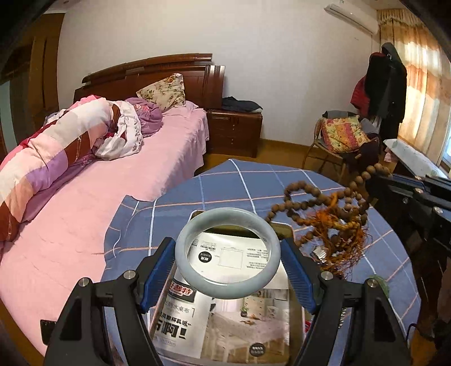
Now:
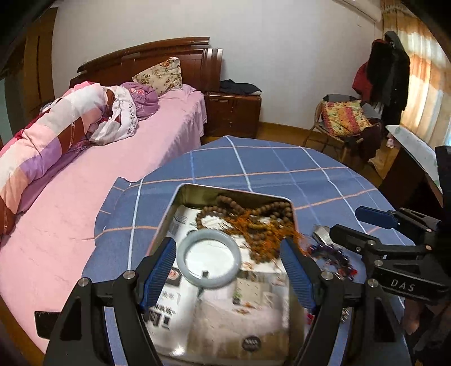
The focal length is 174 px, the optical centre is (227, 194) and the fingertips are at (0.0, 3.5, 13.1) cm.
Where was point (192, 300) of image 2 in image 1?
[205, 313]
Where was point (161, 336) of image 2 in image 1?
[178, 344]
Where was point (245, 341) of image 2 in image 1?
[251, 348]
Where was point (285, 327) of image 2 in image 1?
[286, 335]
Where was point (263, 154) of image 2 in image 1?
[266, 178]
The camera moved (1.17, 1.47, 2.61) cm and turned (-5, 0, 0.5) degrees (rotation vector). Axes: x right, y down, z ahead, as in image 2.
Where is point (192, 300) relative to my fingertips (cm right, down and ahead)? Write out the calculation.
Same point in image 1: (205, 313)
Lens distortion: too large to triangulate
Depth by eye ≈ 15.1 cm
Right of the camera ≈ -3.5 cm
Down from the camera ≈ 10.7 cm
Offset = (right, down, depth) - fingertips = (-3.5, 10.7, 15.1) - (0.0, 3.5, 13.1) = (-3.5, 7.2, 2.0) cm
Between the fingers? no
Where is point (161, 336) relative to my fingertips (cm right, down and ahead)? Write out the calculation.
Same point in image 1: (178, 344)
Lens distortion: too large to triangulate
Depth by eye ≈ 11.4 cm
Right of the camera ≈ -6.2 cm
Down from the camera ≈ 13.4 cm
Offset = (right, down, depth) - fingertips = (-6.2, 13.4, 11.4) - (0.0, 3.5, 13.1) = (-6.2, 9.9, -1.7) cm
Between the fingers? no
